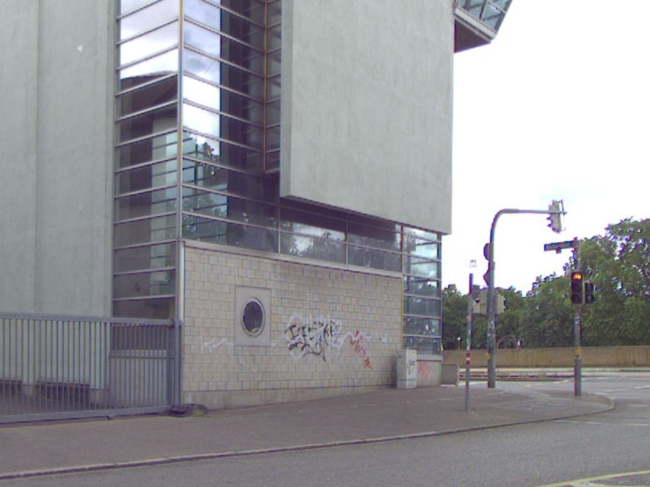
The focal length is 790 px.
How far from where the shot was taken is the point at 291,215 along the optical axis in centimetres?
2094

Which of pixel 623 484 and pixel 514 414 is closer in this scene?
pixel 623 484

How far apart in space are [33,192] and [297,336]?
7983 millimetres

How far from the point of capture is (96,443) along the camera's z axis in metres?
11.0

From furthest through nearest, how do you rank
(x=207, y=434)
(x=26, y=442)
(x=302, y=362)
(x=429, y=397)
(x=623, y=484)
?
1. (x=302, y=362)
2. (x=429, y=397)
3. (x=207, y=434)
4. (x=26, y=442)
5. (x=623, y=484)

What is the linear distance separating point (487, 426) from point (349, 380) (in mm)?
8734

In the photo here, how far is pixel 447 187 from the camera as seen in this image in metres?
25.7

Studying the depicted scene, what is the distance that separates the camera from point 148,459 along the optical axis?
999 centimetres

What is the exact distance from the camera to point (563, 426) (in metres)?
14.0

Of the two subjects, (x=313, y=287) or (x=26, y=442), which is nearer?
(x=26, y=442)

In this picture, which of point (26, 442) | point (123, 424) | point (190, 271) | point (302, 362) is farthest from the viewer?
point (302, 362)

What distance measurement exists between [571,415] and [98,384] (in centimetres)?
1029

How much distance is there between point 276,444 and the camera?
38.6ft

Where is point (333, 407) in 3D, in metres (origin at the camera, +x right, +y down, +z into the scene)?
(0.17, 3.37, 16.99)

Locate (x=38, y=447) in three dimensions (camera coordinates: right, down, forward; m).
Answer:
(-4.02, 2.73, 10.43)

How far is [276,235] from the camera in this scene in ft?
67.4

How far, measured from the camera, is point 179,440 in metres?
11.6

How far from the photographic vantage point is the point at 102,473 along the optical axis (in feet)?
28.6

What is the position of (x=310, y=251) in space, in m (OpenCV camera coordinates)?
(-0.43, 0.22, 21.40)

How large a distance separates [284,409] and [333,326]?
232 inches

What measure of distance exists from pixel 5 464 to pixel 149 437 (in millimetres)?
2969

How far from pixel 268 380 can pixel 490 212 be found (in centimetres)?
1159

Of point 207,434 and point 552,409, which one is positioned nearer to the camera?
point 207,434
